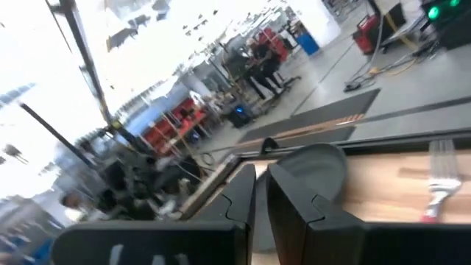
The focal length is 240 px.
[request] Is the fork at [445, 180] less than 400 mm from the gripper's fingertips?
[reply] yes
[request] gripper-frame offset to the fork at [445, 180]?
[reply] right by 232 mm, down by 94 mm, forward by 144 mm
